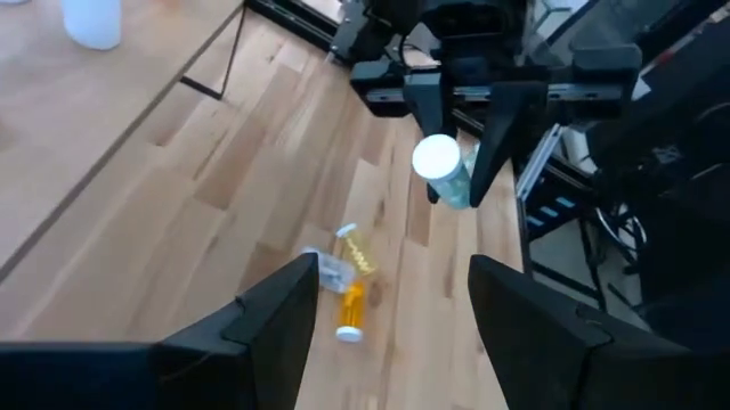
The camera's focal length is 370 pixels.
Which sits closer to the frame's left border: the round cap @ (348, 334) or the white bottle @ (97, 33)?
the white bottle
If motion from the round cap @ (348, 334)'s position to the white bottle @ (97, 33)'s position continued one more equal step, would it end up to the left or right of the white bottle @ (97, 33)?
left
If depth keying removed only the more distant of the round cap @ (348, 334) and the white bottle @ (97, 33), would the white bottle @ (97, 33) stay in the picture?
yes
